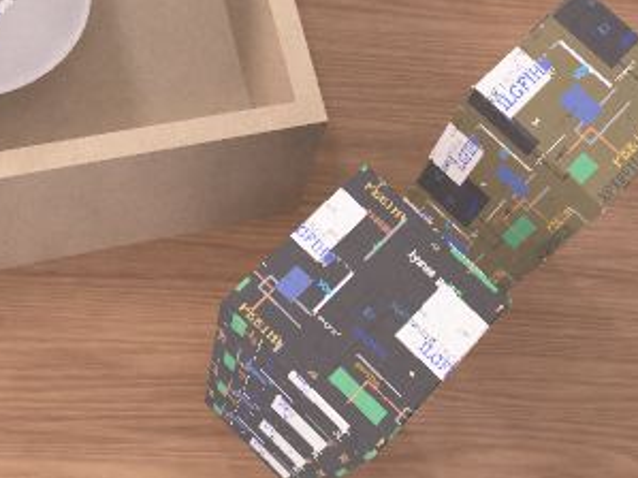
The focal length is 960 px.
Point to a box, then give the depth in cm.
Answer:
[344,333], 31.3 cm

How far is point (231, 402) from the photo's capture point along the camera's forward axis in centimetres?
43.8

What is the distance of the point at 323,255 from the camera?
320 mm

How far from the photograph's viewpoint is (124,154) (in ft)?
1.357

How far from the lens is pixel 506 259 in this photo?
43.8 centimetres

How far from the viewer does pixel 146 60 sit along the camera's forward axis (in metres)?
0.558

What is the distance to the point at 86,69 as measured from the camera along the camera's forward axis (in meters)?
0.551

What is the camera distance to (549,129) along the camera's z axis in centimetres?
35.9
